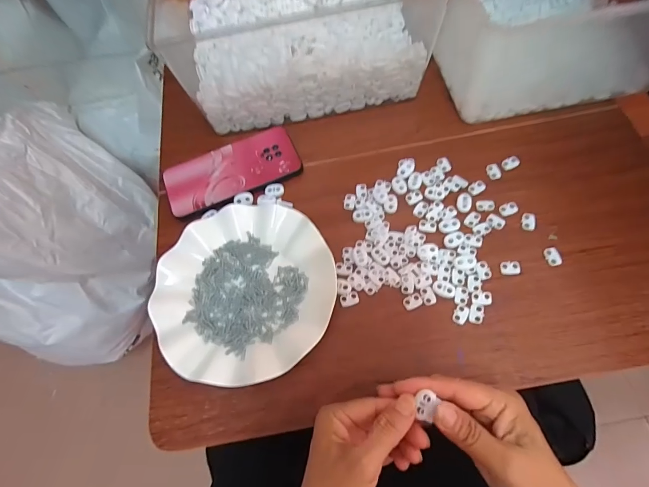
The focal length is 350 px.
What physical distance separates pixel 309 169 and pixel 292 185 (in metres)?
0.031

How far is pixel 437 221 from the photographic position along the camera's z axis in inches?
15.33

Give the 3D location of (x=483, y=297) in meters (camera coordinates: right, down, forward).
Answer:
(0.159, 0.053, 0.350)

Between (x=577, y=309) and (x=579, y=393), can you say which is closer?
(x=577, y=309)

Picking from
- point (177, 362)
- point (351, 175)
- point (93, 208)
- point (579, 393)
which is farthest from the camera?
point (579, 393)

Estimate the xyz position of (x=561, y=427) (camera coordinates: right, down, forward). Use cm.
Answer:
(45.7, 35.6, 67.9)

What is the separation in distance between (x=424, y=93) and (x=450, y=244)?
22.0cm

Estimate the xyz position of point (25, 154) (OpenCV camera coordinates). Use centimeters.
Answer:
(-45.3, -13.5, 53.2)

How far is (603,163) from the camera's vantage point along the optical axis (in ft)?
1.268

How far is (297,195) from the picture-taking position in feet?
1.377

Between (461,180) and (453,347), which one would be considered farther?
(461,180)

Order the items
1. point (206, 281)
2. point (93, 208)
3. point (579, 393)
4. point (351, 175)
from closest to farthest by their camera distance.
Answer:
point (206, 281)
point (351, 175)
point (93, 208)
point (579, 393)

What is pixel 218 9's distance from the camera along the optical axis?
0.463 m

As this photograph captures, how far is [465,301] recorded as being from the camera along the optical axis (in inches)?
13.83

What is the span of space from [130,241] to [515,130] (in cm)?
64.8

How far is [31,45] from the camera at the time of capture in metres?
0.761

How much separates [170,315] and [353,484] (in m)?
0.229

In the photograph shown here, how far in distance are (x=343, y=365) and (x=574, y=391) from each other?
65.4cm

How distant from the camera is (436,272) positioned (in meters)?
0.366

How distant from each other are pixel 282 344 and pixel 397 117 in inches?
12.38

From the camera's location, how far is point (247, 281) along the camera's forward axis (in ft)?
1.229

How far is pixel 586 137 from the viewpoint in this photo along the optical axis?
40.2cm

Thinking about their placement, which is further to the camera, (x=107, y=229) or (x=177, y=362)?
(x=107, y=229)
